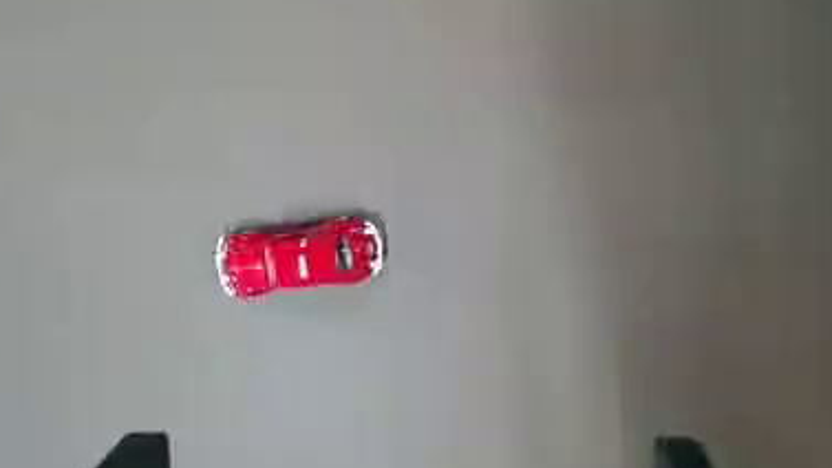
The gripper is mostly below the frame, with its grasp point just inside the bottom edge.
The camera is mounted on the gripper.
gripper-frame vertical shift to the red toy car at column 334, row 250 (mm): down by 57
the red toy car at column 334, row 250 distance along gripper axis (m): 0.434
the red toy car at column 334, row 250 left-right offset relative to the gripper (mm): left by 88
